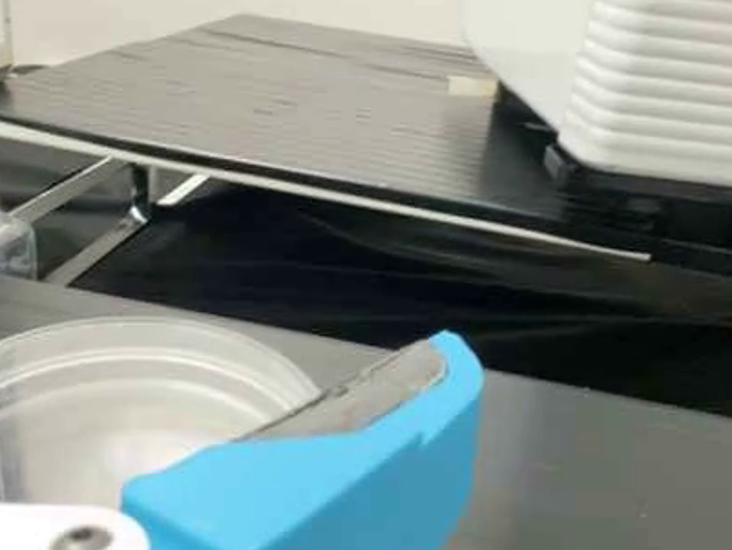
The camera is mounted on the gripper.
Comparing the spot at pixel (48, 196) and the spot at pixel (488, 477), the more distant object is the spot at pixel (48, 196).
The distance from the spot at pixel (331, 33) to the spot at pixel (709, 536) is 0.801 m.
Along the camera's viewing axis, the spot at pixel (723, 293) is 0.786 m out.
